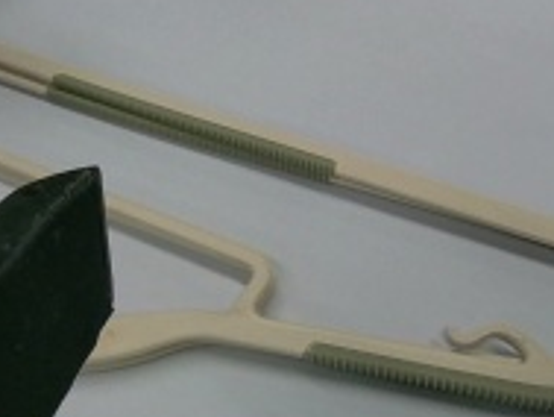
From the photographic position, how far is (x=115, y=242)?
0.814ft

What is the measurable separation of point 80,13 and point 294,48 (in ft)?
0.43

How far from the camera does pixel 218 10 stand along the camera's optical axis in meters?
0.35

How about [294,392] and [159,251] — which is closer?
[294,392]

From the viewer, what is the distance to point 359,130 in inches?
10.92

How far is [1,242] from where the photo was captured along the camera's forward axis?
7.6 centimetres

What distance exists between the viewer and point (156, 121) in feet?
0.96

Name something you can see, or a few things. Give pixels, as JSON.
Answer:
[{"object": "hanger", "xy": [200, 136]}]

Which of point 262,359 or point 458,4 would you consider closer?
point 262,359

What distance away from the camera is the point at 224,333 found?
214 millimetres

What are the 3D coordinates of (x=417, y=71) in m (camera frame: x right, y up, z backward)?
(0.069, 0.066, -0.302)

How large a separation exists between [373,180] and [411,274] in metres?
0.05

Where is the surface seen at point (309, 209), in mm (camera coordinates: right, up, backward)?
(13, 0, -250)

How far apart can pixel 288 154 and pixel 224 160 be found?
28 millimetres

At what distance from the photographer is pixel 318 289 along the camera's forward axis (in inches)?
8.89

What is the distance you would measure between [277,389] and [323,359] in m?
0.02

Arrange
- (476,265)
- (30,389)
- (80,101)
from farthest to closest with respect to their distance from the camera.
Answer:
(80,101)
(476,265)
(30,389)

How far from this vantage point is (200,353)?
21.3 cm
